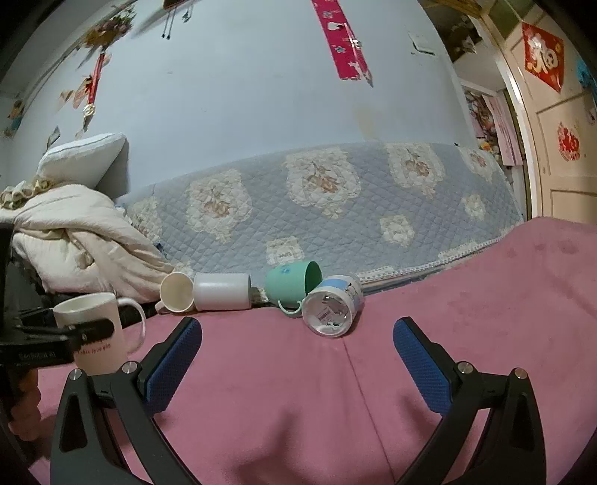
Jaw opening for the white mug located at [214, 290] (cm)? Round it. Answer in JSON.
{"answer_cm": 7}

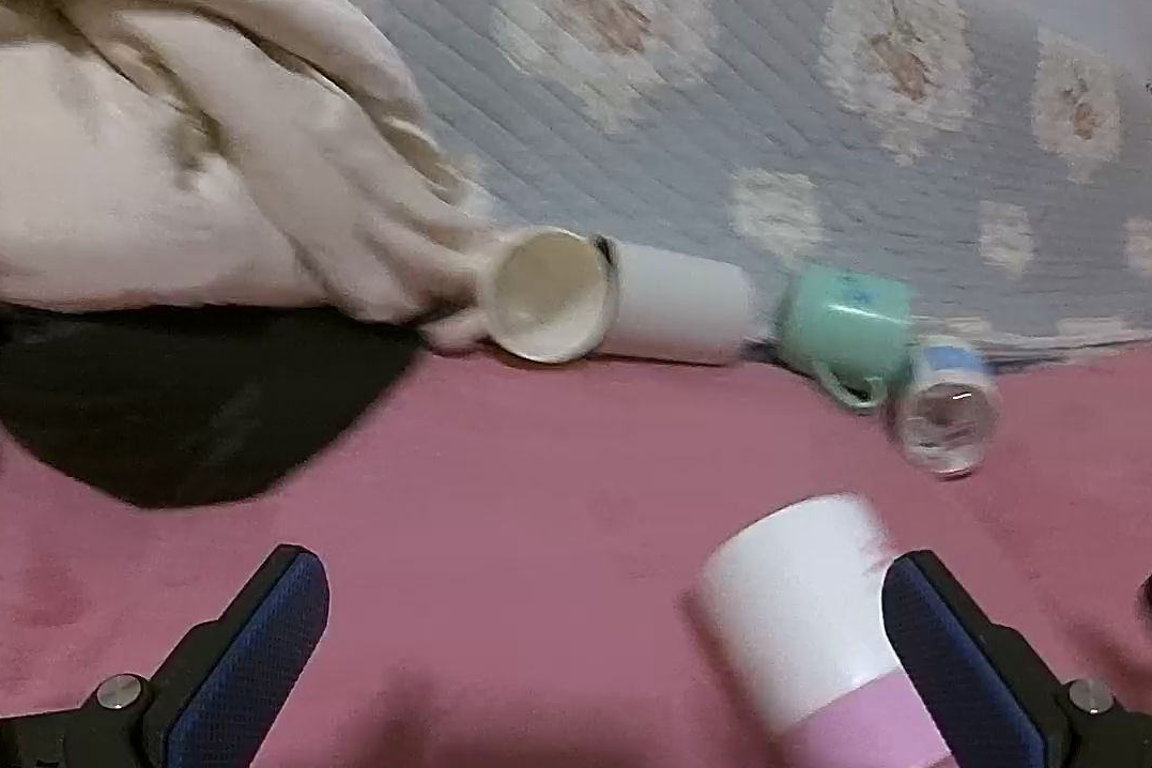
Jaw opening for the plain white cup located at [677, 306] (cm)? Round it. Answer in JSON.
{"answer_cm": 7}

